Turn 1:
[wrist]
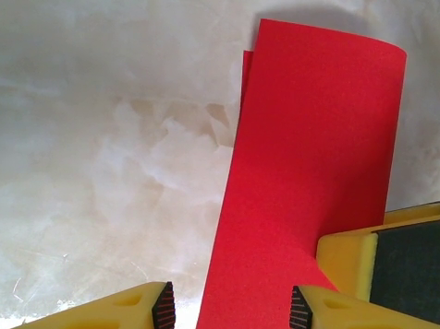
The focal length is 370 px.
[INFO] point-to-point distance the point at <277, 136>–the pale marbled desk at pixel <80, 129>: 9.3 cm
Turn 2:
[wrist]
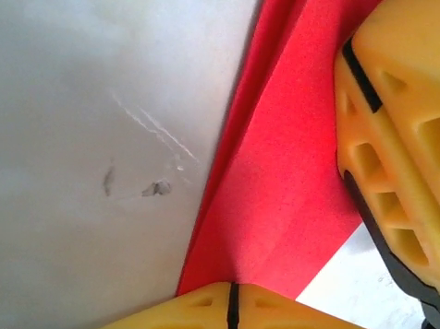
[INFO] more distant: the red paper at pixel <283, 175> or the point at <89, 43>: the red paper at pixel <283, 175>
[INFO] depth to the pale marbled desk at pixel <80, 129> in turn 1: 15.2 cm
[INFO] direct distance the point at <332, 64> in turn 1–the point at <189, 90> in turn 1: 7.9 cm
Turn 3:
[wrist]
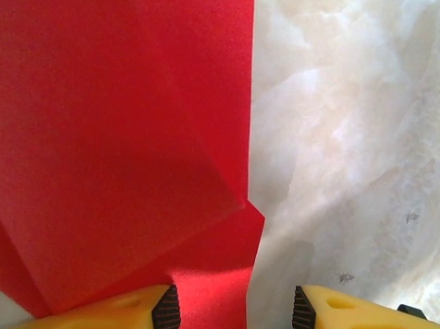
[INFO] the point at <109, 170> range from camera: 7.0 cm
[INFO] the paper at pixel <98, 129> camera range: 6.6 cm
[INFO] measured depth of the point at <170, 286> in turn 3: 9.0 cm
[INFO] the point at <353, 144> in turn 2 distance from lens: 8.9 cm
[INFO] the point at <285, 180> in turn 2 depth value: 8.9 cm
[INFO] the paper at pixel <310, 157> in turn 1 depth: 19.0 cm
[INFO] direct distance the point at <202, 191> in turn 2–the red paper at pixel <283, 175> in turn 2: 2.3 cm
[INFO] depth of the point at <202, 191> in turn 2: 7.6 cm
